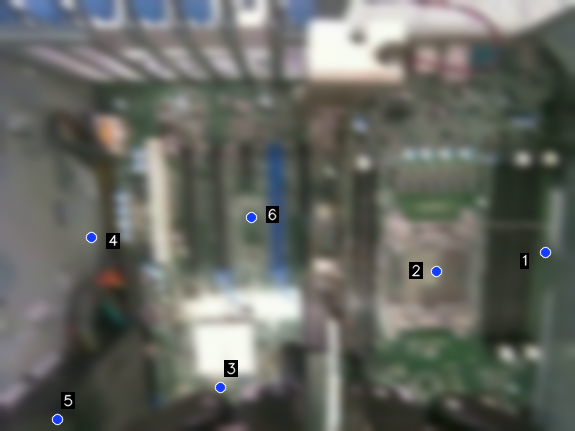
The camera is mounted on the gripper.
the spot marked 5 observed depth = 189mm
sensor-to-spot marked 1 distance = 304mm
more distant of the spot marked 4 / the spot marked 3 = The spot marked 3
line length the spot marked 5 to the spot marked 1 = 335mm
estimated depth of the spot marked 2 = 304mm
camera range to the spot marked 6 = 298mm
